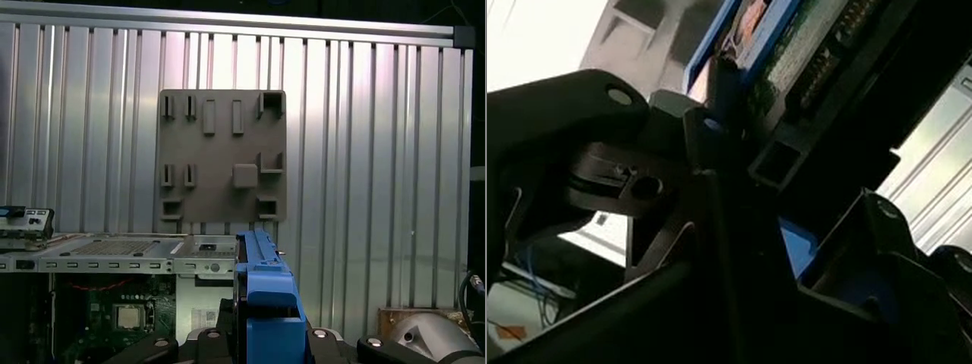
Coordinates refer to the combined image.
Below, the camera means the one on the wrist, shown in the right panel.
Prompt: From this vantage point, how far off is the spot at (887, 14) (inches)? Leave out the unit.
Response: 4.4

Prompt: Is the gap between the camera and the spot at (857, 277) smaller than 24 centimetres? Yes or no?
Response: Yes

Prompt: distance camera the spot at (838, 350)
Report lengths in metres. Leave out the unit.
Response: 0.084

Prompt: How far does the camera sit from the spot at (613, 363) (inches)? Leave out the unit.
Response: 2.7

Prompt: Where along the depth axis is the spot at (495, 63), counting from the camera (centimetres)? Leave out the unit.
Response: 50.6

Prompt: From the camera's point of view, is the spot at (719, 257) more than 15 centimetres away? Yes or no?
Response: No

